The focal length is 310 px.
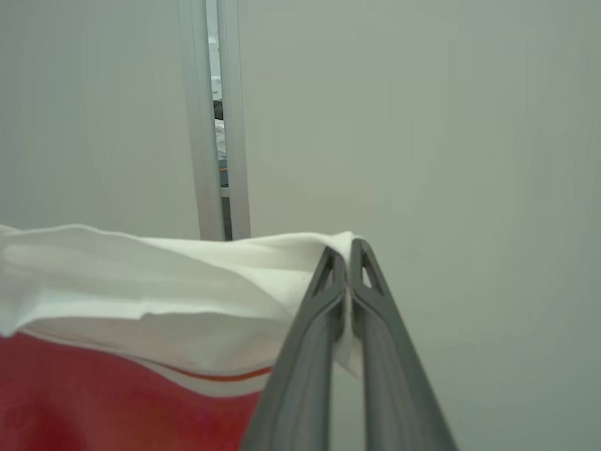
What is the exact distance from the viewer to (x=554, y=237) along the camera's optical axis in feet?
1.746

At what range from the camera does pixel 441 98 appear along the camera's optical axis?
1.677ft

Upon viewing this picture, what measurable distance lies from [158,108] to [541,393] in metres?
0.930

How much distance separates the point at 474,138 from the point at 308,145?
0.297 m

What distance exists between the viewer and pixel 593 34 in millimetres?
468

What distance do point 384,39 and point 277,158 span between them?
0.272m

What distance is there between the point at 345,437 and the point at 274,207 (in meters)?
0.466

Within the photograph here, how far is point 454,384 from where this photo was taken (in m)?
0.593

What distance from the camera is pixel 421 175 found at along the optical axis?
533 millimetres

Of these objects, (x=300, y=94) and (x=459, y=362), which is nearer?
(x=300, y=94)

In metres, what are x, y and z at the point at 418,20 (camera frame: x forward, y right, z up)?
(0.495, 0.198, 0.348)

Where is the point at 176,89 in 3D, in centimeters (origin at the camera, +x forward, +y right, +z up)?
(53.9, -20.7, 22.9)

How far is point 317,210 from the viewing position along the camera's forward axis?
0.554 metres

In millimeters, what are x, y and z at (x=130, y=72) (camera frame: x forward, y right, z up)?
(540, -284, 257)

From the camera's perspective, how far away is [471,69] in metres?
0.499

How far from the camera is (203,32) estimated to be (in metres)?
0.525

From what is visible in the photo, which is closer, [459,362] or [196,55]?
[196,55]

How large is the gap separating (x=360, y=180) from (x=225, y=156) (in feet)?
0.786

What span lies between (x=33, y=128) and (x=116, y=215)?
0.656 ft

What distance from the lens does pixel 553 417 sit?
23.27 inches
